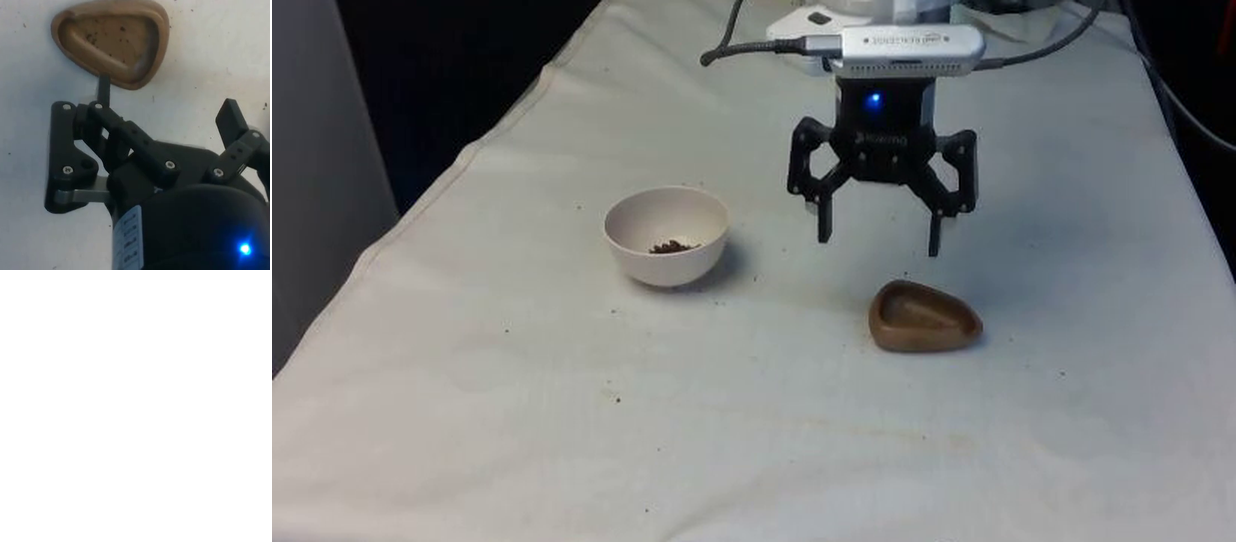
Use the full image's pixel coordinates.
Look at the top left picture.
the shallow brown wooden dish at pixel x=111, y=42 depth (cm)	29.9
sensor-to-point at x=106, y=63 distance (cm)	30.9
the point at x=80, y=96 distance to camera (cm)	33.6
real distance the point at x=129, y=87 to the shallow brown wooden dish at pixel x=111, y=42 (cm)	4.7
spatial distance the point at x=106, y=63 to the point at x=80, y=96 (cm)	4.7
